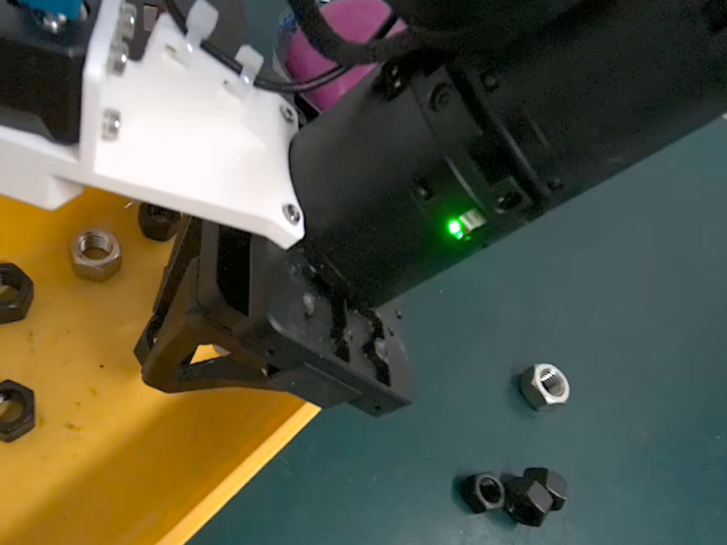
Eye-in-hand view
Question: the depth at the point at (426,388)?
a: 0.313 m b: 0.698 m c: 0.467 m
Answer: a

Question: Say the depth of the point at (394,443).
a: 0.539 m b: 0.285 m c: 1.020 m d: 1.930 m
Answer: b

Question: What's the camera's distance to the point at (365,475)?
a: 0.127 m b: 0.028 m c: 0.060 m d: 0.268 m
Answer: d

Question: Could you estimate how far the point at (537,305) is from the camera?
a: 0.136 m b: 0.231 m c: 0.391 m
Answer: c

Question: Estimate the camera's range to the point at (354,267).
a: 0.155 m b: 0.080 m c: 0.298 m
Answer: a

Question: In this picture, how far from the camera is the point at (117,70)?
a: 0.060 m b: 0.128 m c: 0.028 m d: 0.274 m
Answer: b

